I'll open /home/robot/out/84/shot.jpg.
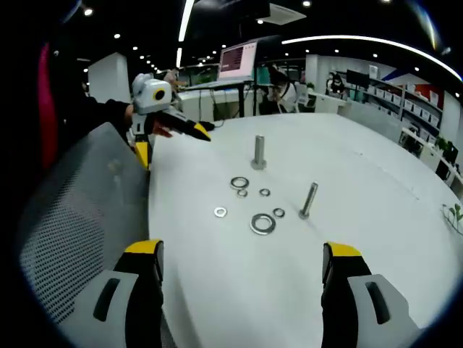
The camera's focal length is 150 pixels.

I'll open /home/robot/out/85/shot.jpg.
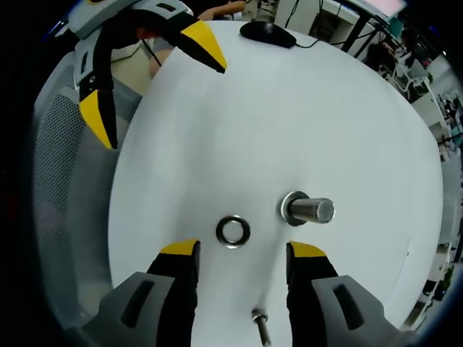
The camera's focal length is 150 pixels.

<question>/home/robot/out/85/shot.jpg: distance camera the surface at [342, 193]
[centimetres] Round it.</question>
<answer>16 cm</answer>
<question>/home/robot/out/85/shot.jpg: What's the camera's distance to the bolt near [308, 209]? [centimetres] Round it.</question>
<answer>11 cm</answer>
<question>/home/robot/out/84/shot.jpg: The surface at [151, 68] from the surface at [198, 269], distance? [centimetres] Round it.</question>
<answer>599 cm</answer>
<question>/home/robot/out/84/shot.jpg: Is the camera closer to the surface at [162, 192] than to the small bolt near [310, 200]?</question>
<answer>no</answer>
